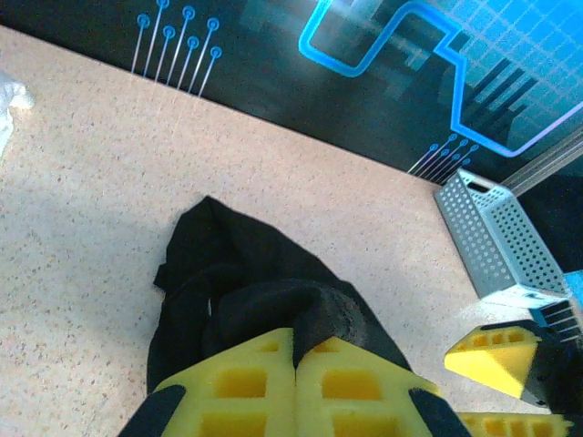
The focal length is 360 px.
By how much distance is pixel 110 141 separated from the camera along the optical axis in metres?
0.466

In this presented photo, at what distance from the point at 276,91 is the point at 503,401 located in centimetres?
62.8

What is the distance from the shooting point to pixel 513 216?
844mm

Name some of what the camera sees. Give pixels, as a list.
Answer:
- large black soft-cloth t-shirt (241, 282)

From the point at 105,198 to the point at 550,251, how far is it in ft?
2.945

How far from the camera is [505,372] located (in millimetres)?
256

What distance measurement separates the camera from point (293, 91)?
0.631m

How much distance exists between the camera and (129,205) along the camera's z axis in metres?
0.426

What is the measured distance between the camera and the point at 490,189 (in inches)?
33.40

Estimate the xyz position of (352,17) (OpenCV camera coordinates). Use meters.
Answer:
(0.095, -0.308, 0.541)

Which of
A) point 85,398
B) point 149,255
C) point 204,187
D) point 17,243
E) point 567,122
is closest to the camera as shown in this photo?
point 85,398

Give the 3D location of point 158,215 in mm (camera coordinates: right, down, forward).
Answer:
(-165, -3, 437)

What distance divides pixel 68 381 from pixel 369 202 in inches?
21.28

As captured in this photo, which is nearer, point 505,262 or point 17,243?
point 17,243

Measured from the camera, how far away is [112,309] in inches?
13.76

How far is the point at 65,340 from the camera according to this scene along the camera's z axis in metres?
0.316

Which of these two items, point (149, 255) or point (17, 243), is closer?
point (17, 243)

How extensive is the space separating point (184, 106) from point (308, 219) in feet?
0.902
